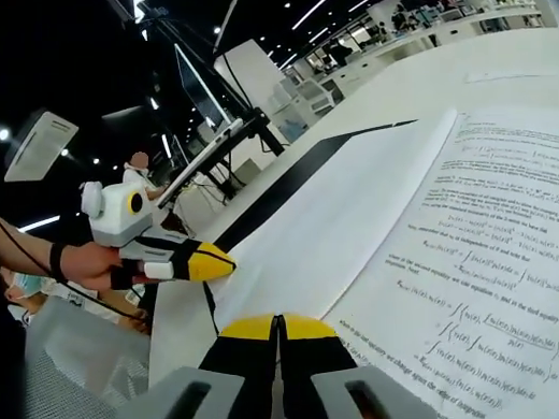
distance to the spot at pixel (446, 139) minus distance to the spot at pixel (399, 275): 0.051m
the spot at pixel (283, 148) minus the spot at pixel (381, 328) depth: 0.576m
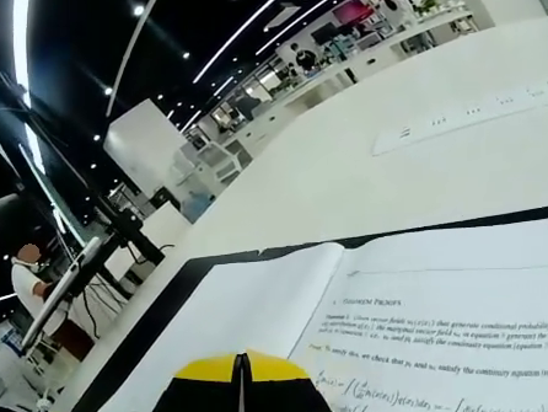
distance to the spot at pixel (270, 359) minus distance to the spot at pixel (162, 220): -1.734m
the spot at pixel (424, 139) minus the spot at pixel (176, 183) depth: -3.860m
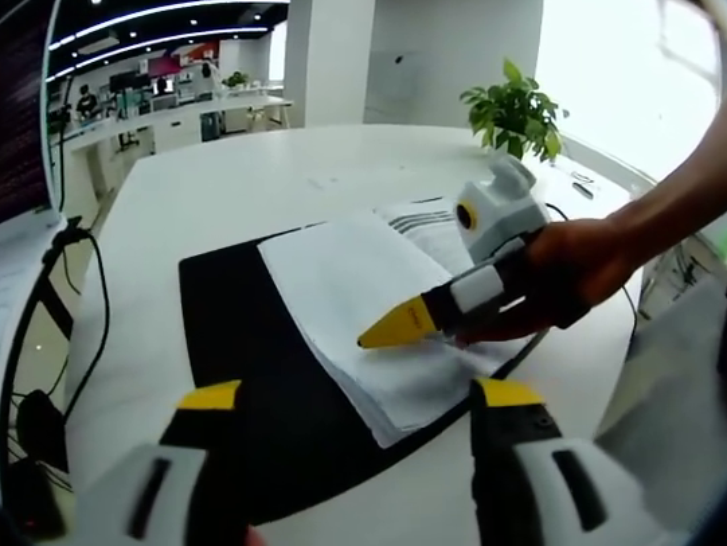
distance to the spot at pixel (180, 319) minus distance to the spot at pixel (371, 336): 0.053m
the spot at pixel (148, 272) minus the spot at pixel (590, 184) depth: -0.666m
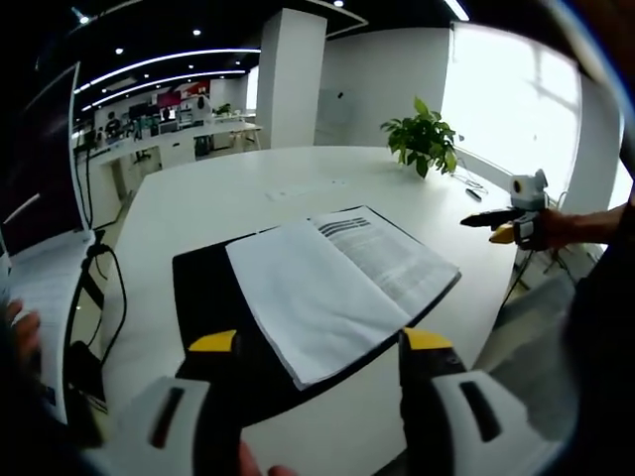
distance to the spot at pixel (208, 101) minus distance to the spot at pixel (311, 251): 2.785m
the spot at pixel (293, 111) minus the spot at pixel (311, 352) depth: 2.302m
